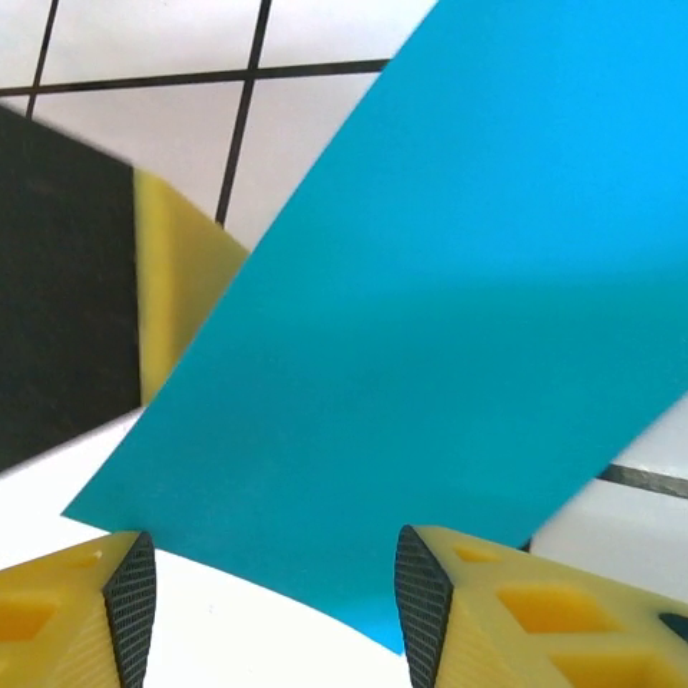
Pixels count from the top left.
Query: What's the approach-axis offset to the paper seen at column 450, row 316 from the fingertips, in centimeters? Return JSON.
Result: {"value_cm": 6.1}
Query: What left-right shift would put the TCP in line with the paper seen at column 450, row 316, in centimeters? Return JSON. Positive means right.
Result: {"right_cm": 4.4}
